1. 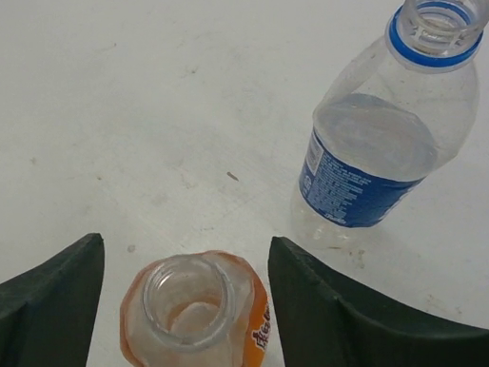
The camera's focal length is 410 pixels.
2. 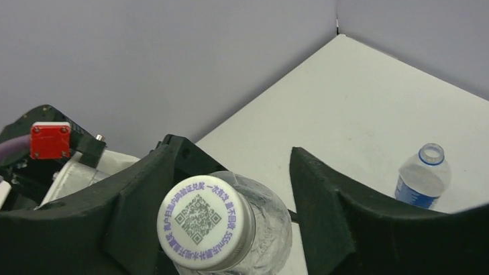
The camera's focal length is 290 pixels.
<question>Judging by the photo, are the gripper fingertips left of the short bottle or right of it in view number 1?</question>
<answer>left</answer>
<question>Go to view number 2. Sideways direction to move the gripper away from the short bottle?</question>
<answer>left</answer>
